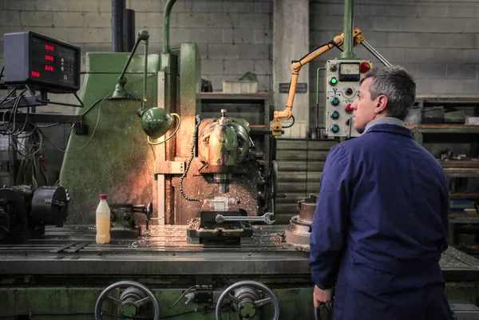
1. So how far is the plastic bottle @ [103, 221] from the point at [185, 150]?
2.5 feet.
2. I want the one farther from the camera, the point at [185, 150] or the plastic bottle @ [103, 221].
The point at [185, 150].
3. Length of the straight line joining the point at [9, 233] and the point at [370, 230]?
5.9 feet.
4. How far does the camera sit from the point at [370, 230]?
6.4 feet.
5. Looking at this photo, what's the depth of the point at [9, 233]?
8.4 feet.
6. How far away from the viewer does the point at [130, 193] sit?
10.4 feet.
